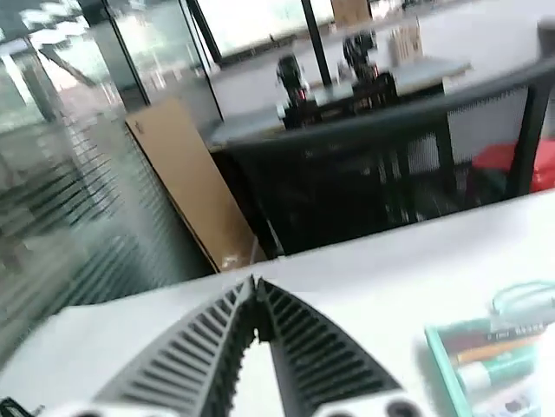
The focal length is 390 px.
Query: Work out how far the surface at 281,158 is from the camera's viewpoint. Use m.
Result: 0.618
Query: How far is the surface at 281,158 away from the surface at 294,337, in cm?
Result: 53.0
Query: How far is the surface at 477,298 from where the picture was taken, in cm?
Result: 42.6
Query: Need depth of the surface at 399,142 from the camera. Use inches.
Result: 22.8
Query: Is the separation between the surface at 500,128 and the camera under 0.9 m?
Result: yep
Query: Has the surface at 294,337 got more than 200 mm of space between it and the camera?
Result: nope
